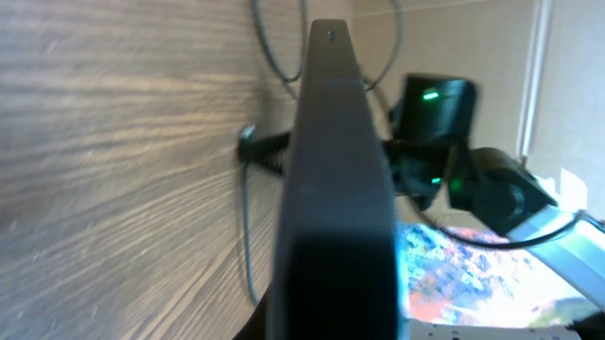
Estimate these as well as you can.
<question>For this image, determine the depth of the point at (131, 129). (in metres) Reply in plain English.</question>
<answer>It's roughly 0.197 meters from the lens.</answer>
<question>Next: the point at (115, 157) or the point at (164, 232), which is closer to the camera? Reply in plain English.</question>
<answer>The point at (115, 157).</answer>
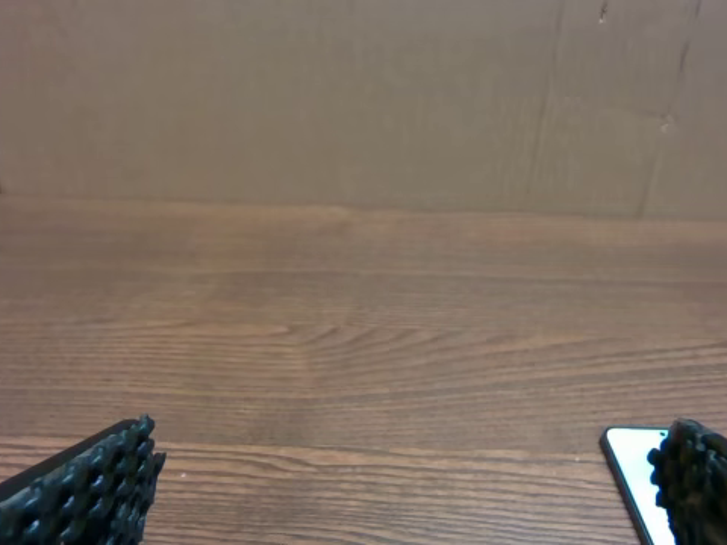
<question>For this image, determine the depth of the point at (552, 329). (in metres) Reply in plain English.</question>
<answer>It's roughly 0.403 meters from the lens.</answer>
<question>Next: the point at (370, 391) or the point at (606, 467), which is closer to the camera? Reply in plain English.</question>
<answer>The point at (606, 467).</answer>
